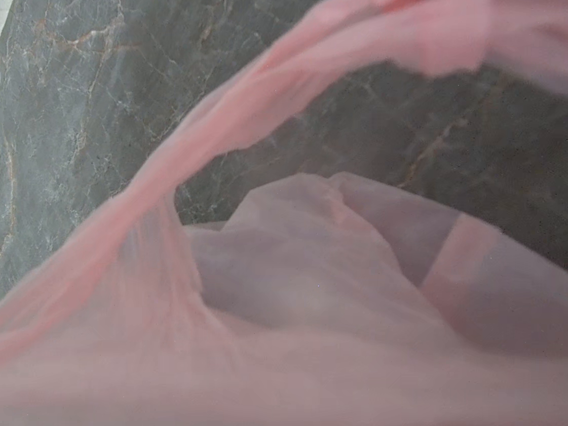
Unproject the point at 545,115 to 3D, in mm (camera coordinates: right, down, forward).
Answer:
(58, -22, 94)

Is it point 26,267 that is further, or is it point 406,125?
point 26,267

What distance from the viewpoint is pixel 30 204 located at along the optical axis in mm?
221

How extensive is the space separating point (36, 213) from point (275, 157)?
0.20m

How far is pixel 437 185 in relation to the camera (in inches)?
4.17

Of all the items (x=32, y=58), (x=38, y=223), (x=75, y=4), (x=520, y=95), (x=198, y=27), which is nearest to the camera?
(x=520, y=95)

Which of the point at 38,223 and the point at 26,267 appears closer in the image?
the point at 38,223

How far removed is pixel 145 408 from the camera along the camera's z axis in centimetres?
10.3

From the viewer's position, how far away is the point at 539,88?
0.09 m

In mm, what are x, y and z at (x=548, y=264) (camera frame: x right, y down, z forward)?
(60, 11, 99)

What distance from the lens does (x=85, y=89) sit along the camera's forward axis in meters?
0.17

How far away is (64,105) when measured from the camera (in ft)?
0.60

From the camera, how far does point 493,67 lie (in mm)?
96

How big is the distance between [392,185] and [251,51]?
6.5 centimetres

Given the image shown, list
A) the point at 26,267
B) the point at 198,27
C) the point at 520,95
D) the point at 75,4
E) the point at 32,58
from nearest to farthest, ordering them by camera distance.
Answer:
the point at 520,95 → the point at 198,27 → the point at 75,4 → the point at 32,58 → the point at 26,267

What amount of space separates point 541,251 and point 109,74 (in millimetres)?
178

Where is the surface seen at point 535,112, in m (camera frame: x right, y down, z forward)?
(0.056, -0.023, 0.095)

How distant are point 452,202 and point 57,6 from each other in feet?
0.72

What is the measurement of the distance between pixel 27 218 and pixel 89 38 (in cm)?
14.9

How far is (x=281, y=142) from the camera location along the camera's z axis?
12.4cm

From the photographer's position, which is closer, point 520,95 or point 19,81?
point 520,95

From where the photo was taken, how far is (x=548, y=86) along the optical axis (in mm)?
93
